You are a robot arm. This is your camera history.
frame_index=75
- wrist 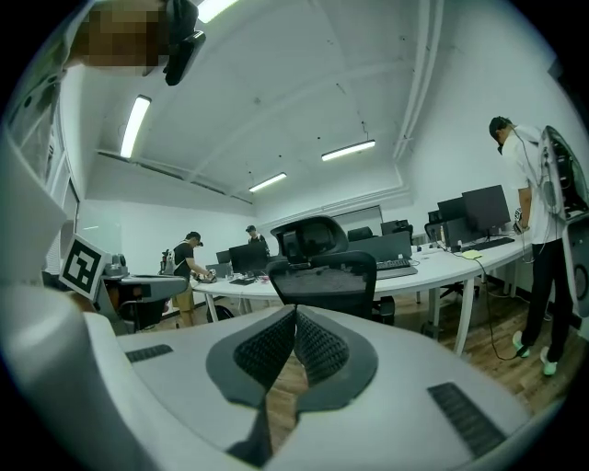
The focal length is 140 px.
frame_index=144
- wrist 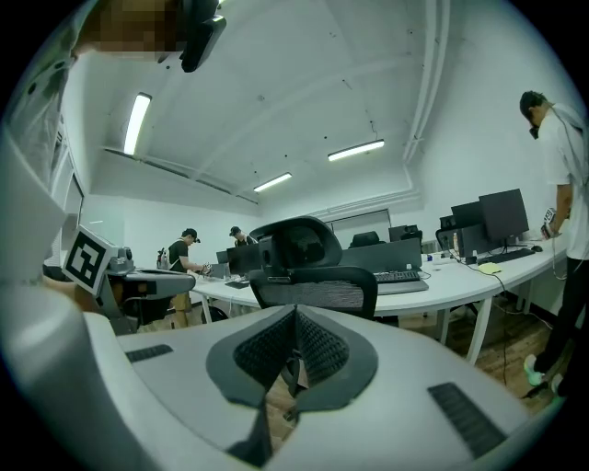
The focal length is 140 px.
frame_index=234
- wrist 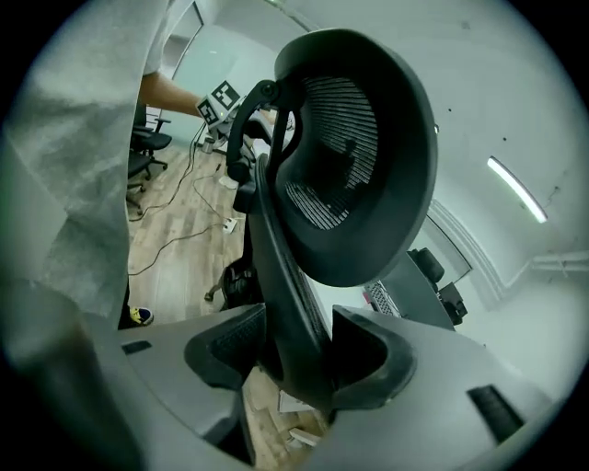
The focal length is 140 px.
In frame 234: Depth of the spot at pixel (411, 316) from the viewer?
Along the camera's viewing axis, the spot at pixel (411, 316) is 0.60 metres out.

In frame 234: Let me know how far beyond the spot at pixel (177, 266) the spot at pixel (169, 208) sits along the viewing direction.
The extra depth of the spot at pixel (169, 208) over the spot at pixel (177, 266) is 0.26 metres.

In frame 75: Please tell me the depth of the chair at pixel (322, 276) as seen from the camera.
The depth of the chair at pixel (322, 276) is 0.53 metres.

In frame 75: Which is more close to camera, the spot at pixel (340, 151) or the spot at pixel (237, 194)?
Of the spot at pixel (340, 151) and the spot at pixel (237, 194), the camera is closer to the spot at pixel (340, 151).

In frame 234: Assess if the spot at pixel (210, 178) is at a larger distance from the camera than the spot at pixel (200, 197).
yep

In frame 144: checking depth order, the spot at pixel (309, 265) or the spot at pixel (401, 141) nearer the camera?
Comparing the spot at pixel (309, 265) with the spot at pixel (401, 141), the nearer to the camera is the spot at pixel (309, 265).

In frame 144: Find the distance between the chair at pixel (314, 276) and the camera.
The distance from the camera to the chair at pixel (314, 276) is 0.37 metres.

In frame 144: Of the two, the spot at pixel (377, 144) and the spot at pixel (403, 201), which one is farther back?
Comparing the spot at pixel (377, 144) with the spot at pixel (403, 201), the object at greater depth is the spot at pixel (403, 201).

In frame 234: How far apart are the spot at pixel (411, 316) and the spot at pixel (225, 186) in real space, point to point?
The vector from the spot at pixel (411, 316) to the spot at pixel (225, 186) has a length of 2.53 metres.

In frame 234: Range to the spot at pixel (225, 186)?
The estimated depth of the spot at pixel (225, 186) from the camera is 1.94 metres.

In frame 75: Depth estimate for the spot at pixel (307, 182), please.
The range from the camera to the spot at pixel (307, 182) is 4.48 metres.

